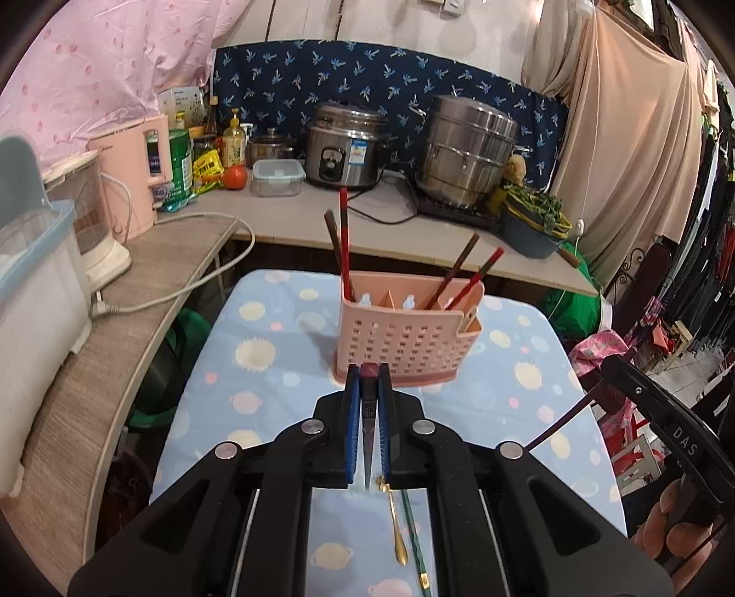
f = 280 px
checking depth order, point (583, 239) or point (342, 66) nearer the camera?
Point (342, 66).
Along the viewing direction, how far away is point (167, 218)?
Approximately 498 millimeters.
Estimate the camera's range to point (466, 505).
Approximately 48 millimeters.
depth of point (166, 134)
Approximately 390 millimeters.
